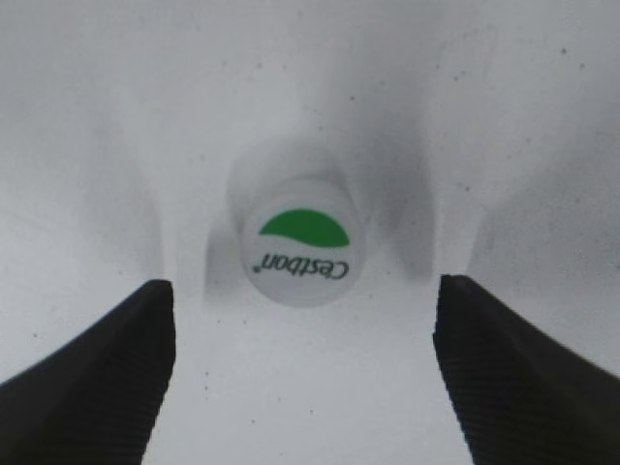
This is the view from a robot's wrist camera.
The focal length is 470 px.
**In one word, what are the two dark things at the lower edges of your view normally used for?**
Gripping

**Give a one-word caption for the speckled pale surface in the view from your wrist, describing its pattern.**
Speckled

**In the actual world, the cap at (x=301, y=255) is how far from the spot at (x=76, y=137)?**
6.1cm

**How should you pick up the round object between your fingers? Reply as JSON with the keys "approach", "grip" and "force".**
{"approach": "straight down from above, with one finger on each side", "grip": "pinch opposite sides of the round edge", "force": "gentle"}

